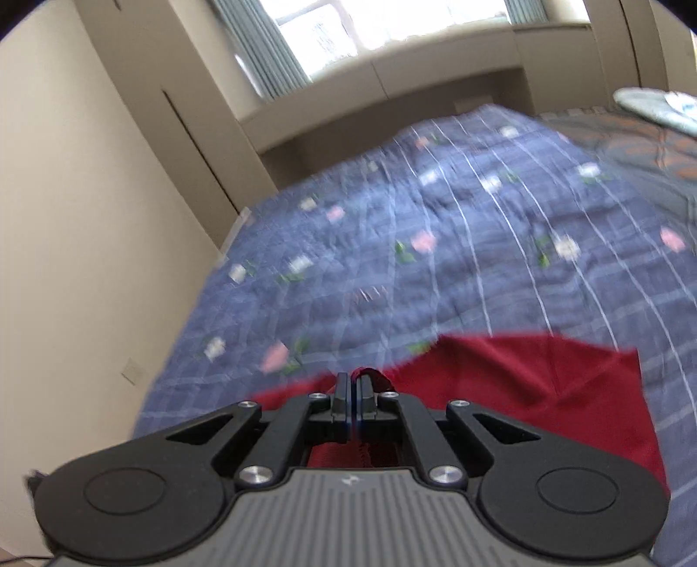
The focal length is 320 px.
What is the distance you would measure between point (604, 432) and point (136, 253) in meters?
1.641

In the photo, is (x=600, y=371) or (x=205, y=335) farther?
(x=205, y=335)

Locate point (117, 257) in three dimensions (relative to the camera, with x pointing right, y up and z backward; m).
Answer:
(-1.035, 0.189, -1.135)

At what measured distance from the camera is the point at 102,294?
40.60 inches

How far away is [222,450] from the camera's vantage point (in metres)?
0.062

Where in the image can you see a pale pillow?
(654,104)

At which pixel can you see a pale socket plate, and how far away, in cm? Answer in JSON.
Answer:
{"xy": [133, 371], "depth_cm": 111.0}

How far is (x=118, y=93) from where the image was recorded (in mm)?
1137

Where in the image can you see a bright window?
(392, 22)

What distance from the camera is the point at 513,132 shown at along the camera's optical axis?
0.679 m

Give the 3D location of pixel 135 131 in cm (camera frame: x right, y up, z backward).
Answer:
(-117.1, 91.4, -126.0)

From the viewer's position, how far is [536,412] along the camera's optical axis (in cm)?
23.1

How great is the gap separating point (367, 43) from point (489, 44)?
878 millimetres

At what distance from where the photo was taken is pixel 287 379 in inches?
16.66

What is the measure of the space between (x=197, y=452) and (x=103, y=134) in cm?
177.0

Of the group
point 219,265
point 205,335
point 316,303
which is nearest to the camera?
point 316,303

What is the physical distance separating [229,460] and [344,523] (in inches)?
1.35

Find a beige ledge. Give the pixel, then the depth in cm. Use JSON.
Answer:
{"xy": [392, 87], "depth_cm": 119.7}

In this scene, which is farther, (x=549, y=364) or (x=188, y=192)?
(x=188, y=192)

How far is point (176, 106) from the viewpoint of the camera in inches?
48.83

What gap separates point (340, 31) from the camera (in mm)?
1470
